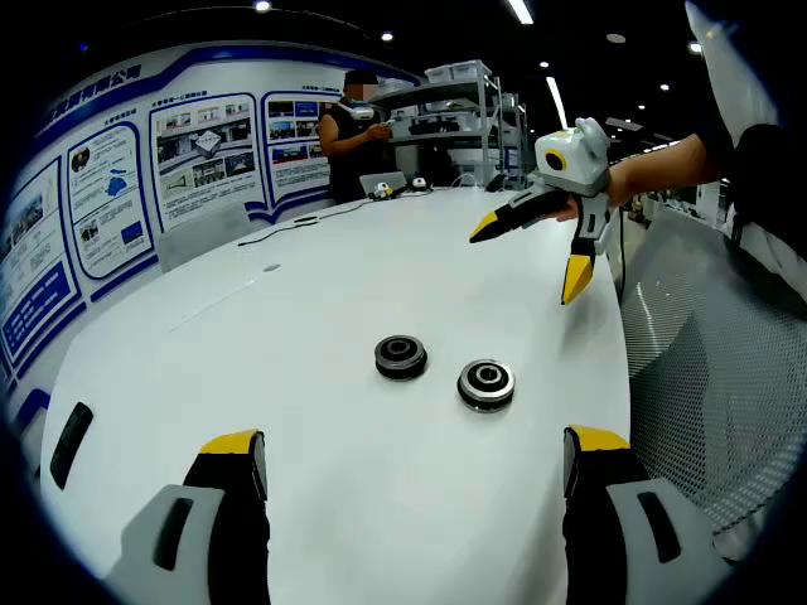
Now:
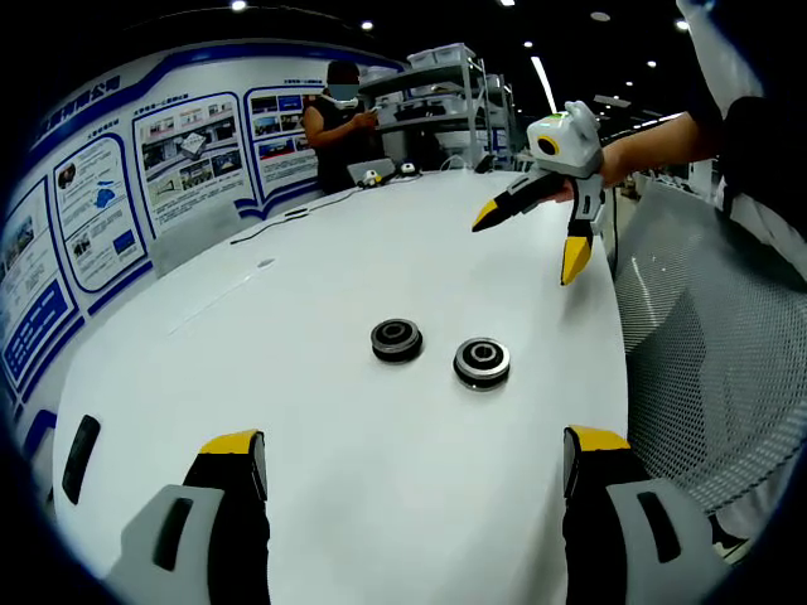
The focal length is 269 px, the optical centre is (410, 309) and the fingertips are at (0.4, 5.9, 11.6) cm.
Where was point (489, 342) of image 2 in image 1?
[494, 364]
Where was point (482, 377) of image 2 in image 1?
[486, 399]
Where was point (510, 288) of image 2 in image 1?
[513, 308]
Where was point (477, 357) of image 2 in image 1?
[482, 379]
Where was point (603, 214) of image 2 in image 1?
[608, 234]
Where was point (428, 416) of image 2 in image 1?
[429, 435]
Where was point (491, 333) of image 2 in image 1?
[495, 355]
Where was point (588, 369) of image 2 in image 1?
[589, 392]
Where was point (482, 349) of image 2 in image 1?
[487, 371]
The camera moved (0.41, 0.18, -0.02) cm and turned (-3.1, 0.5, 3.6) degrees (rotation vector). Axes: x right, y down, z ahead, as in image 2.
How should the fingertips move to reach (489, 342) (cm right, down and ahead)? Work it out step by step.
Same point in image 1: (494, 364)
Lens distortion: small
Without the rotation = (494, 364) rotated by (3.1, -0.5, -3.6) degrees = (493, 344)
Parallax in x = 493 - 489 = 4 px, too small to triangulate
Depth by eye ≈ 20.2 cm
Right of the camera ≈ 6.2 cm
Down from the camera ≈ 2.6 cm
Offset = (right, down, depth) - fingertips = (6.2, 2.6, 20.2) - (0.4, 5.9, 11.6) = (5.8, -3.3, 8.6) cm
Between the fingers? no
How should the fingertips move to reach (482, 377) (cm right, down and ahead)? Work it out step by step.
Same point in image 1: (486, 399)
Lens distortion: small
Without the rotation = (486, 399) rotated by (3.1, -0.5, -3.6) degrees = (487, 378)
Parallax in x = 487 - 482 = 5 px, too small to triangulate
Depth by eye ≈ 17.9 cm
Right of the camera ≈ 5.0 cm
Down from the camera ≈ 4.8 cm
Offset = (right, down, depth) - fingertips = (5.0, 4.8, 17.9) - (0.4, 5.9, 11.6) = (4.6, -1.1, 6.3) cm
Between the fingers? no
